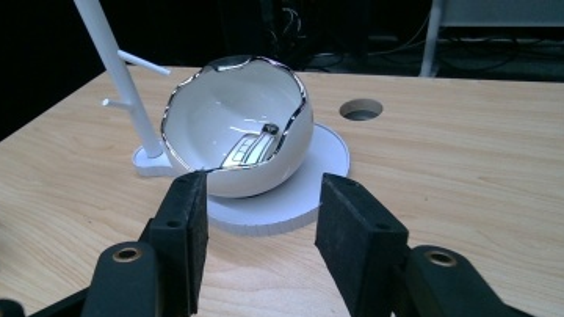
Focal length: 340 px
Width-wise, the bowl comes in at 13.5 cm.
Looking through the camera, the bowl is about 35.6 cm away.
